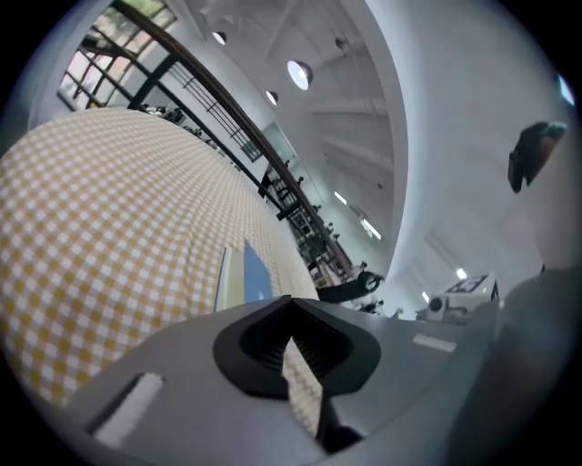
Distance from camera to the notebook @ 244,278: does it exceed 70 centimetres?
no
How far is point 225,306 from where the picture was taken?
20.8 centimetres
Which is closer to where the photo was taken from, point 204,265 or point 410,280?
point 204,265
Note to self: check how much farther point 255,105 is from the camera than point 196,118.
434.3 centimetres
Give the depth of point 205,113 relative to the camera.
447.0 centimetres
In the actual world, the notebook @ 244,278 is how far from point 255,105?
769.7 centimetres
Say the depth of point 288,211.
123.9 centimetres
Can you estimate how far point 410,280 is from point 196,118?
817.0 centimetres
